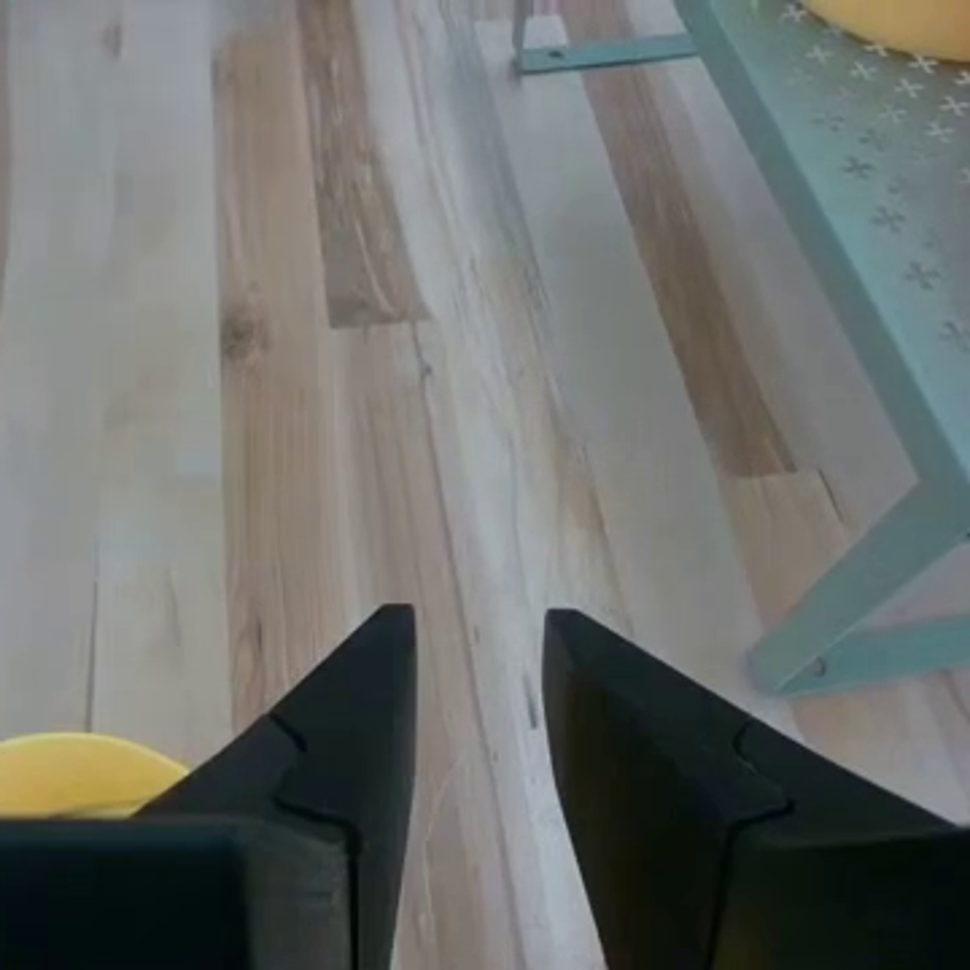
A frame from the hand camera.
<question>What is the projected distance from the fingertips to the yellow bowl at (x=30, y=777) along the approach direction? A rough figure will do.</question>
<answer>9 centimetres.</answer>
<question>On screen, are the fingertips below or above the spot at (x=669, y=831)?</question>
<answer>Above.</answer>
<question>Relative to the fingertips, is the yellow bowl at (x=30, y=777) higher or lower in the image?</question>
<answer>Lower.</answer>
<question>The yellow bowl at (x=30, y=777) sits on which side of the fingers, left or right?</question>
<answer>Left.</answer>
